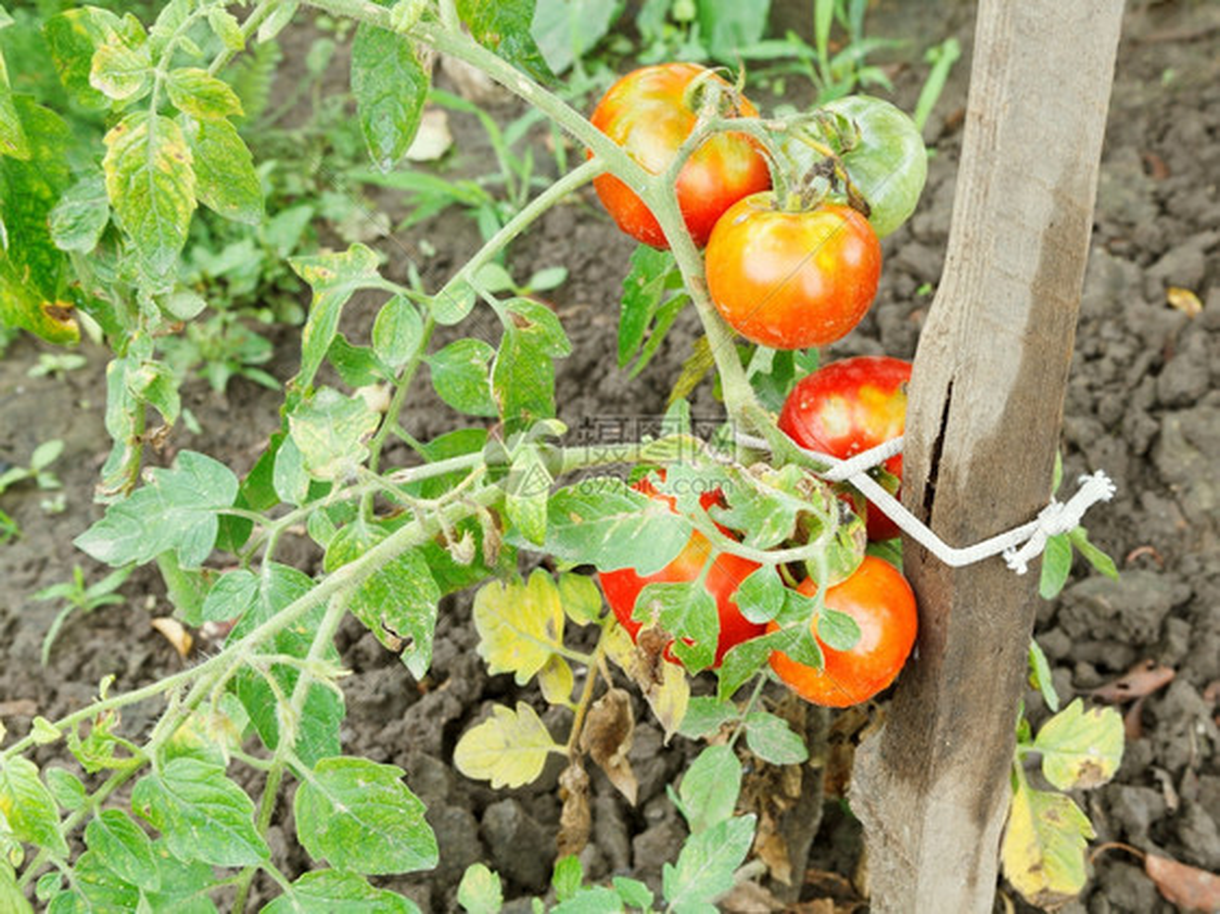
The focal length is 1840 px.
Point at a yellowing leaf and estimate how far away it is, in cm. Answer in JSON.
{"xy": [1045, 845], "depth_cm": 77.4}
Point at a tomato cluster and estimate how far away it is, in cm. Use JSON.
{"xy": [784, 307], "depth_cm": 64.5}
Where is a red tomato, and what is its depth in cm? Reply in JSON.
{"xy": [656, 144], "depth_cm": 67.3}
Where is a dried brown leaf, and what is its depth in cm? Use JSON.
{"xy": [613, 739], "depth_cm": 80.7}
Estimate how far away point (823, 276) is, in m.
0.64
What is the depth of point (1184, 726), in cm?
91.1
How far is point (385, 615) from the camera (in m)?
0.66
